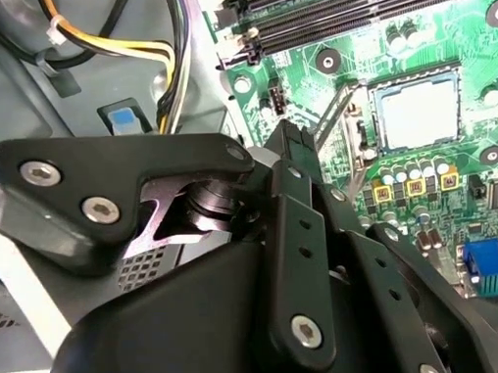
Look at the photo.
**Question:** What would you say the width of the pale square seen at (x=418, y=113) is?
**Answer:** Best guess: 3.9 centimetres.

